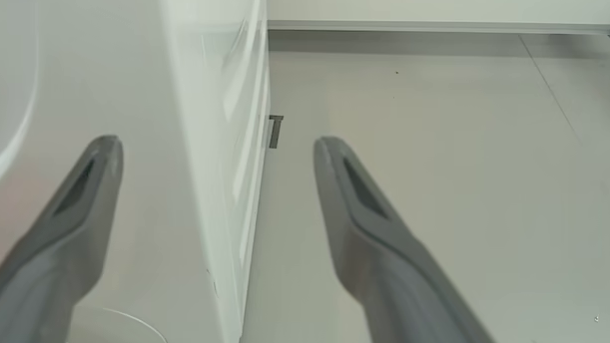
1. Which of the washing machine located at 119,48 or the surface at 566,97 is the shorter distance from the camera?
washing machine located at 119,48
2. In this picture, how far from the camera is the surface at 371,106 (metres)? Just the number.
0.819
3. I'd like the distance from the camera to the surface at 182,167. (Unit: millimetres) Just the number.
273
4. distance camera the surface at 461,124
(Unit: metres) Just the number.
0.787
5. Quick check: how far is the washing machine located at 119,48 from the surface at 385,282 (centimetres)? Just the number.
18.7
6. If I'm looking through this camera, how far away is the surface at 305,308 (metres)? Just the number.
0.543
